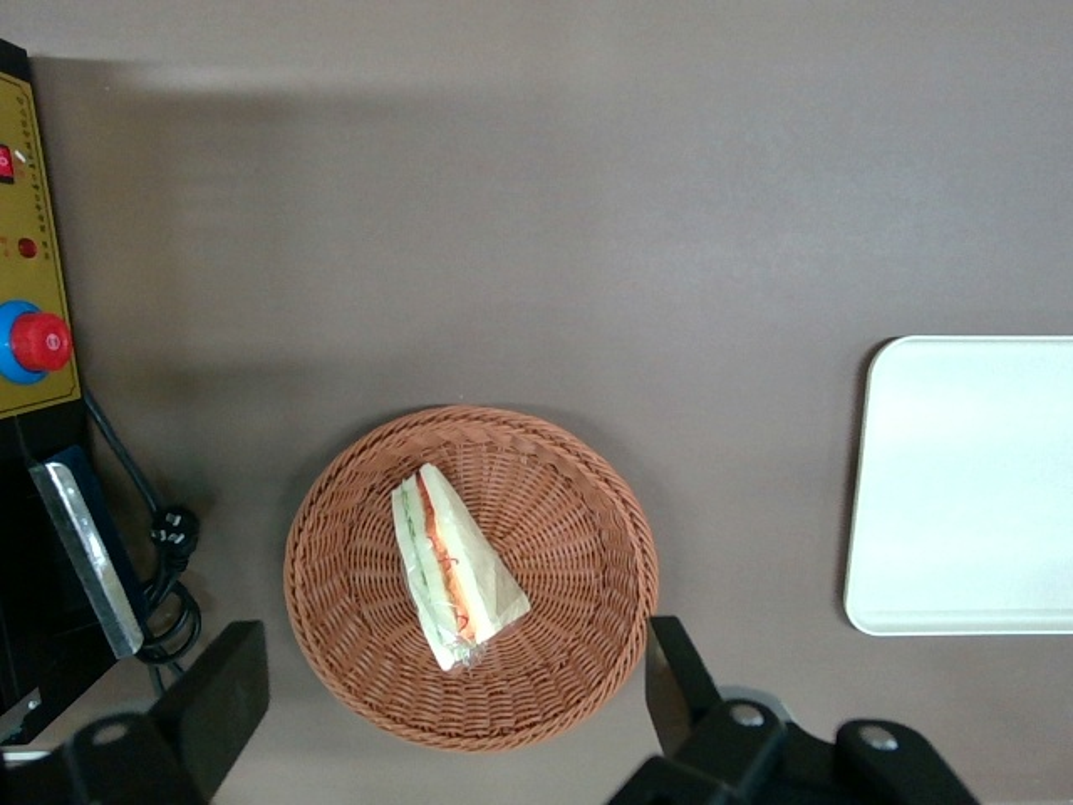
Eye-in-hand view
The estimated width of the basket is 29 centimetres.
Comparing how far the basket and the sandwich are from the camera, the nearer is the sandwich.
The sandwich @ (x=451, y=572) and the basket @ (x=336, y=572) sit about 13 centimetres from each other.
